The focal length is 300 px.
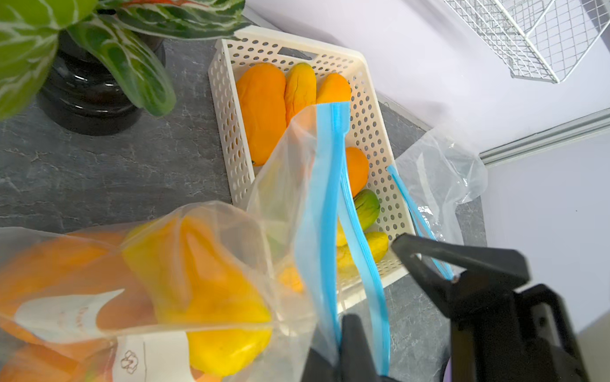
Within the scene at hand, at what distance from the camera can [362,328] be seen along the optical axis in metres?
0.09

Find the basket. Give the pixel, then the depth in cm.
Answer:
[226,110], 36.9 cm

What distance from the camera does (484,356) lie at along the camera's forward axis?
0.16 m

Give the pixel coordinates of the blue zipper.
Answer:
(327,201)

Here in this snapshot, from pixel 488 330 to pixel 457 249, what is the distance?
0.146 feet

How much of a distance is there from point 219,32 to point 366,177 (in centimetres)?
38.5

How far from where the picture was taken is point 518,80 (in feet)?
1.90

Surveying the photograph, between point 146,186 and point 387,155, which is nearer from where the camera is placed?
point 146,186

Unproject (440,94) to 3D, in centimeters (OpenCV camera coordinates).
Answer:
(31.6, -20.9, 64.8)

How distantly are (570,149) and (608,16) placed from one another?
14.91 inches

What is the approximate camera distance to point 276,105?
400 mm

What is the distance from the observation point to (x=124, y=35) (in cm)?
14.5

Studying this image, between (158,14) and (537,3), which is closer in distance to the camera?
(158,14)

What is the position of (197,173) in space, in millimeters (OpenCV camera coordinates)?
(-131, -22, 380)

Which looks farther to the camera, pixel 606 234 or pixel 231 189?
pixel 606 234

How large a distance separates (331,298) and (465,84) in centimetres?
67.3

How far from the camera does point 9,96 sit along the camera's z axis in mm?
117

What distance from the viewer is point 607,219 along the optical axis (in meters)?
0.61

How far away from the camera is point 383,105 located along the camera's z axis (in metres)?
0.63
